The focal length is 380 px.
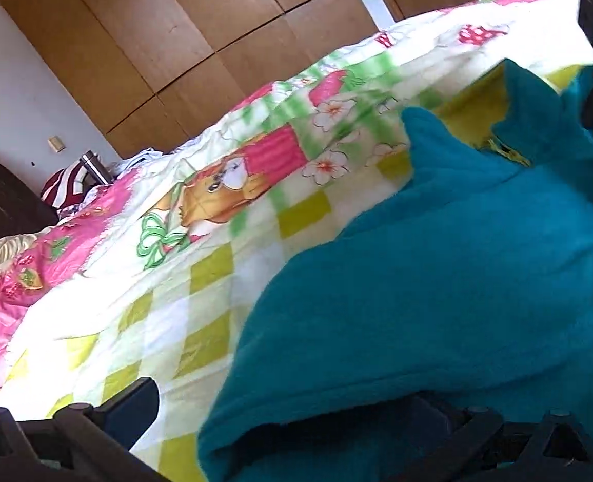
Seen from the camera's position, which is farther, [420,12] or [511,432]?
[420,12]

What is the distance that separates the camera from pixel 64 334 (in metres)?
0.434

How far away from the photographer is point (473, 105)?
11.69 inches

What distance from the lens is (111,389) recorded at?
0.312 meters

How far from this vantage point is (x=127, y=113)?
1953 mm

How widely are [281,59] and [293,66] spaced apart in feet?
0.241

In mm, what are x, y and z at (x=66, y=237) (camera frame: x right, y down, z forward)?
(-554, -23, 809)

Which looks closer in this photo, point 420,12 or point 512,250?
point 512,250

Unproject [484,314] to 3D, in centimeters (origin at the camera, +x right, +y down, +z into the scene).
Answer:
(8.8, 3.1, 16.0)

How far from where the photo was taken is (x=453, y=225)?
214 millimetres

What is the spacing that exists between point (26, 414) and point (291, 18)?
2000mm

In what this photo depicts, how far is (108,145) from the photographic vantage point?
6.675ft

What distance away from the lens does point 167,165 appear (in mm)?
970

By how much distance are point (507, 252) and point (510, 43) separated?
34.6 cm

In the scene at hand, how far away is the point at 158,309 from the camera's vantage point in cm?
37.2

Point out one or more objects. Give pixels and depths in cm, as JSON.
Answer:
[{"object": "wooden wardrobe", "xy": [170, 31], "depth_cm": 173.3}, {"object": "patterned quilt", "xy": [149, 308], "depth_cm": 38.5}]

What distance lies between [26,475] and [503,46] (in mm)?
528
